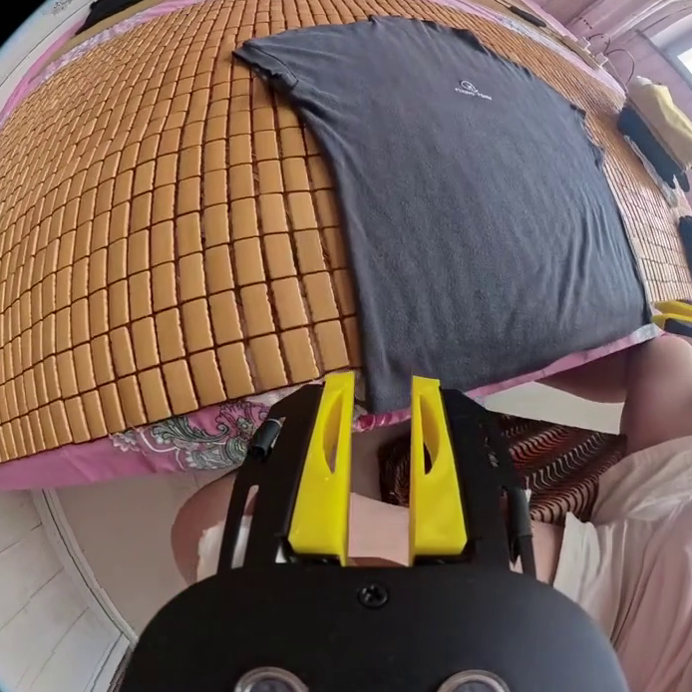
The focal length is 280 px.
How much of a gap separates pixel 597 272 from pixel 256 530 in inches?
15.08

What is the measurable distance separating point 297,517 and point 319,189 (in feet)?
0.73

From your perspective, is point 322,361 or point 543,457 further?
point 543,457

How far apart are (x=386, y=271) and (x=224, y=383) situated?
0.447 feet

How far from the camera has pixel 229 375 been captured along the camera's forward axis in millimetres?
179

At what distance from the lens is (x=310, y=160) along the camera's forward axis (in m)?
0.21

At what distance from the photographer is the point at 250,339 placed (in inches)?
7.26

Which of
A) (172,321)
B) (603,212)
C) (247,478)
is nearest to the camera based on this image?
(247,478)

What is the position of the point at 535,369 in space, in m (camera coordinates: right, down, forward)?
(0.181, 0.019, 0.227)

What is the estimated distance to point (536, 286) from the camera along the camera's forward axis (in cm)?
21.6

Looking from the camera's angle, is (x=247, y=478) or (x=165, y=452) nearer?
(x=247, y=478)

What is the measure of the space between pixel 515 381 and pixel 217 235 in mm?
283

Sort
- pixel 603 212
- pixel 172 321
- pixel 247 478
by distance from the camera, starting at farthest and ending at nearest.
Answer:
pixel 603 212 > pixel 172 321 > pixel 247 478

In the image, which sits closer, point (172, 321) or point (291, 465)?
point (291, 465)

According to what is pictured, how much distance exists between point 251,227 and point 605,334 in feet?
1.22

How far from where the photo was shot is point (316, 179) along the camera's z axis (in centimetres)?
20.8

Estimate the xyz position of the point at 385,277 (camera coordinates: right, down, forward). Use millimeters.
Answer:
(28, -50, 199)

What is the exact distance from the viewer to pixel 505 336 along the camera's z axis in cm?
20.7

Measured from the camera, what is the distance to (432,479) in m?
0.07

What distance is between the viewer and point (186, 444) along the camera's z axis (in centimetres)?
18.8

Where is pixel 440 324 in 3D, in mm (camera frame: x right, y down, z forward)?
(69, -17, 200)

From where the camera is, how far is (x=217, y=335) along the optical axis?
180 mm
